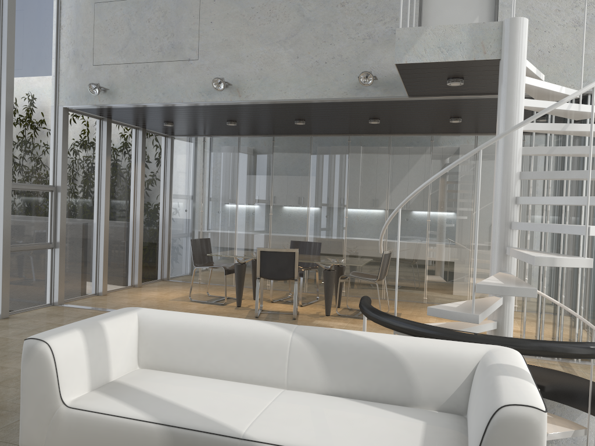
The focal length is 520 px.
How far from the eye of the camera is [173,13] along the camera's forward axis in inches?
252

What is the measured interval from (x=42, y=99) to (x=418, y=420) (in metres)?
6.24

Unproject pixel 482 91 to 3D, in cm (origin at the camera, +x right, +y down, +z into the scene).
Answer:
(187, -133, 521)

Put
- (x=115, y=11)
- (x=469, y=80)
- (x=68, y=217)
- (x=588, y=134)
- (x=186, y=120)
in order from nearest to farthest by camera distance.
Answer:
1. (x=588, y=134)
2. (x=469, y=80)
3. (x=115, y=11)
4. (x=68, y=217)
5. (x=186, y=120)

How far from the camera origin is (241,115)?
7.09m

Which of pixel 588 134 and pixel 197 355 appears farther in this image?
pixel 588 134

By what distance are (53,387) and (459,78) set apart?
13.4ft

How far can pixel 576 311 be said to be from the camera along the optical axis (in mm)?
5165

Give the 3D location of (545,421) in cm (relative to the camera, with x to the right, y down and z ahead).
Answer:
(97, 78, 203)

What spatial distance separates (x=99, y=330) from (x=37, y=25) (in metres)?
5.18

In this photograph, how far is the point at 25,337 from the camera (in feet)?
17.5

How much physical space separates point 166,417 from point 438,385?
4.72 feet

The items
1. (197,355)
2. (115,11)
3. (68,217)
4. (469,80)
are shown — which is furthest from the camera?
(68,217)

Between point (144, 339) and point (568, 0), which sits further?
point (568, 0)

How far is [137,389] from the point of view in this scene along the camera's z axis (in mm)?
2903

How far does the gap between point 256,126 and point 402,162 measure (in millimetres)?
2417

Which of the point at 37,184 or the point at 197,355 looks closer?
the point at 197,355

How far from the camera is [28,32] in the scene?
6440mm

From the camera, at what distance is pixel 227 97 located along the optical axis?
6.19 m

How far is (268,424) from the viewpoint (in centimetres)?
252

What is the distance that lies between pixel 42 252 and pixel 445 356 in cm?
580

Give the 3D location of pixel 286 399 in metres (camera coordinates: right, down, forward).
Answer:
(-0.06, 0.97, 2.84)

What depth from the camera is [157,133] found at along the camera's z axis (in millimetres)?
9271
